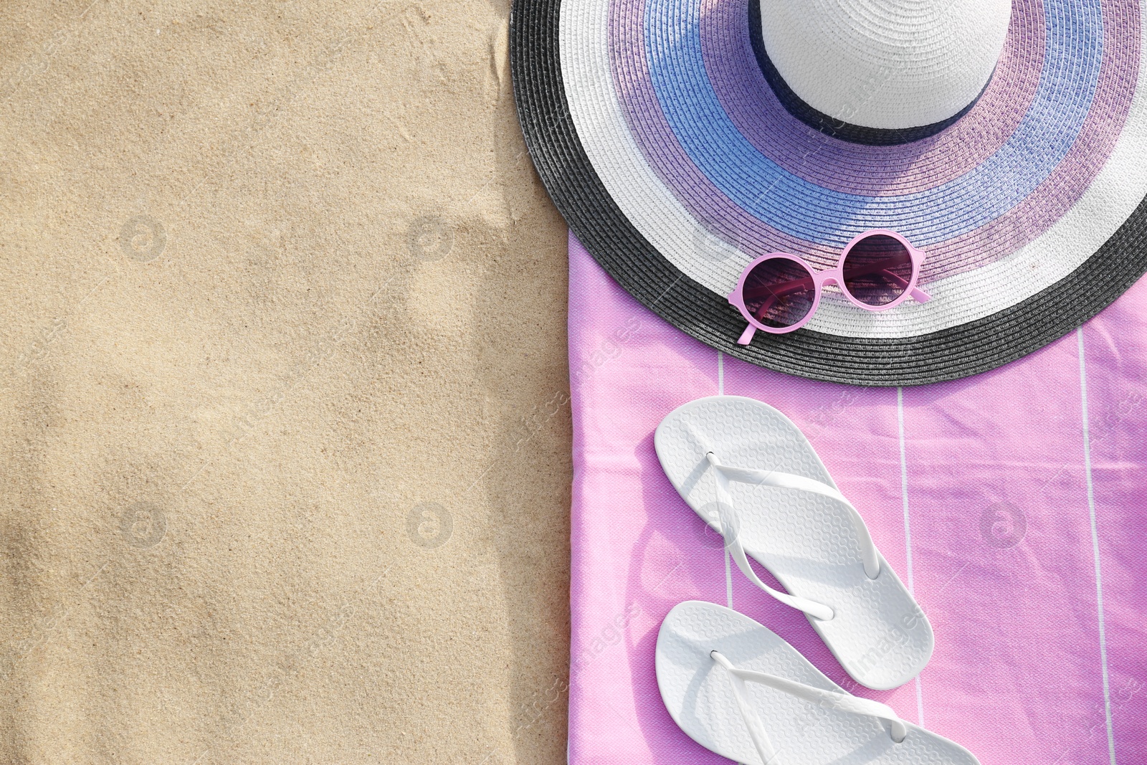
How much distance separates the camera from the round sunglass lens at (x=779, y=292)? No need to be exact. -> 862 millimetres
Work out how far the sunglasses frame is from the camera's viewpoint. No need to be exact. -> 853 millimetres
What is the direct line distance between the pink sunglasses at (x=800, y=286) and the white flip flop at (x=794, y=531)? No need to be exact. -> 184 millimetres
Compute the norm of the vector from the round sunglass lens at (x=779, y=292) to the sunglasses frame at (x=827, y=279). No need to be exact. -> 36 millimetres
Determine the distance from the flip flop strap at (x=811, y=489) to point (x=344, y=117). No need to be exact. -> 441 millimetres
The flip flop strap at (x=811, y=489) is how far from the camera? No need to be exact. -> 829 millimetres
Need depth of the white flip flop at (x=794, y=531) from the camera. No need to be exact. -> 885 millimetres
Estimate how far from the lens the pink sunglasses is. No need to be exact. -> 860 millimetres
